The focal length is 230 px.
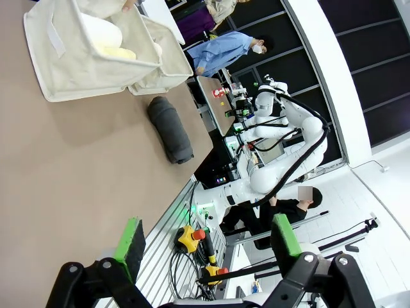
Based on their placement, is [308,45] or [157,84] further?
[308,45]

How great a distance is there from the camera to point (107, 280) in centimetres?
8.8

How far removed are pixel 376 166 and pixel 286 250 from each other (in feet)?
13.710

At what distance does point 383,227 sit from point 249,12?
13.000ft

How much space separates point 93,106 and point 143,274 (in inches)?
18.68

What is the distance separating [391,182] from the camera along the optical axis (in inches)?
103.00

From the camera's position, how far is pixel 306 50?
11.683 feet

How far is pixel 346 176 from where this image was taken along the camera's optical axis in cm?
342.4

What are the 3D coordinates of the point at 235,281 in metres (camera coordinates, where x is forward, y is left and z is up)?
(1.007, -0.148, -0.596)

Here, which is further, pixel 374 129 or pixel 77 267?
pixel 374 129

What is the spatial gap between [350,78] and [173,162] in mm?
3999

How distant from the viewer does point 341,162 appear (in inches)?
153.98

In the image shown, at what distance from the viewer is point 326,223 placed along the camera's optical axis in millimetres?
2751

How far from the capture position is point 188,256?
0.845 metres

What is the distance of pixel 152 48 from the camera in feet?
1.786

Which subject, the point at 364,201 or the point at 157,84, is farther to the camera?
the point at 364,201

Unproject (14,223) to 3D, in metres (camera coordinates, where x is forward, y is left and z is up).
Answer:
(0.222, 0.248, -0.085)
